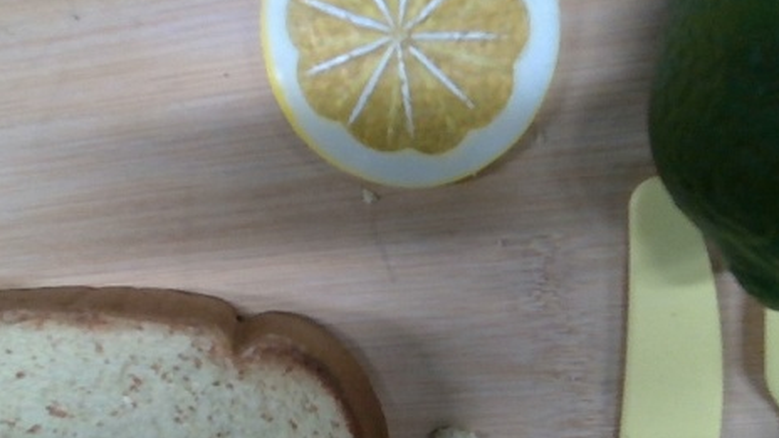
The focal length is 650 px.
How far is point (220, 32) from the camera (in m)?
0.134
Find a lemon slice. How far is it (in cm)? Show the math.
Position in the image: (412, 17)
Opposite edges: (262, 46), (558, 46)
Apparent size = 558 - 262 = 296 px
Actual size ≈ 5.8 cm
Distance from the camera = focal length * actual size / apparent size = 650 * 5.8 / 296 = 12.7 cm
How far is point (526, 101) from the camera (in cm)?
12.9
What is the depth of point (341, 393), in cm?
13.8
